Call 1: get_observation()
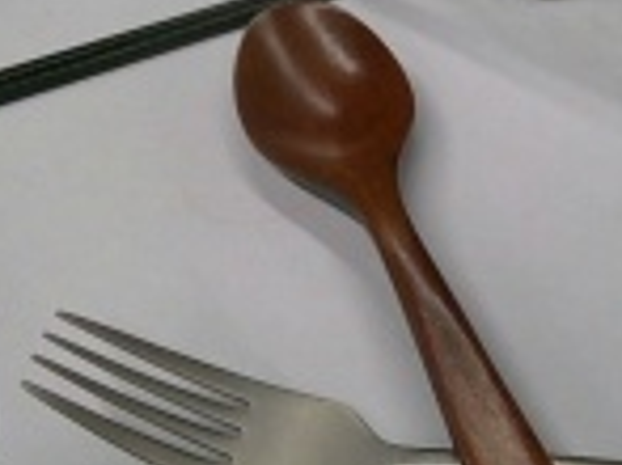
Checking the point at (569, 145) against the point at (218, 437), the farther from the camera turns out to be the point at (569, 145).
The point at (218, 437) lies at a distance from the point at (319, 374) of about two centimetres.
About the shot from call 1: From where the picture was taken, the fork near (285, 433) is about seventeen centimetres away.
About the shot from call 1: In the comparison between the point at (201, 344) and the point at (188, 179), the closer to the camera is the point at (201, 344).
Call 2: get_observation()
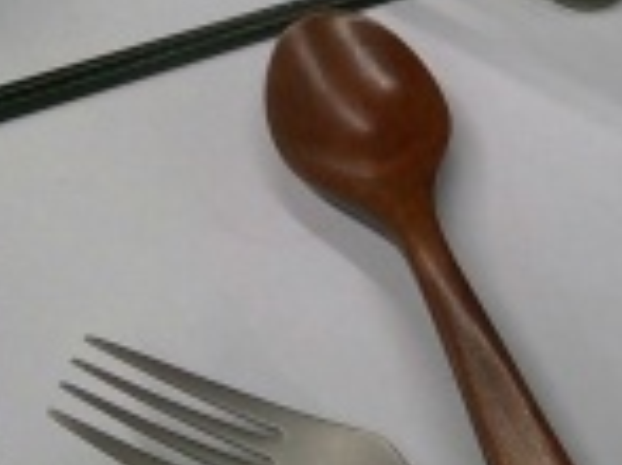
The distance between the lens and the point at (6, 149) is twenty-five centimetres.
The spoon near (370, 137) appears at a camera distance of twenty centimetres.
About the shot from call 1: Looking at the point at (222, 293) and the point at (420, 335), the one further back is the point at (222, 293).
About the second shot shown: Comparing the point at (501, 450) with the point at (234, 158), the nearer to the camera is the point at (501, 450).
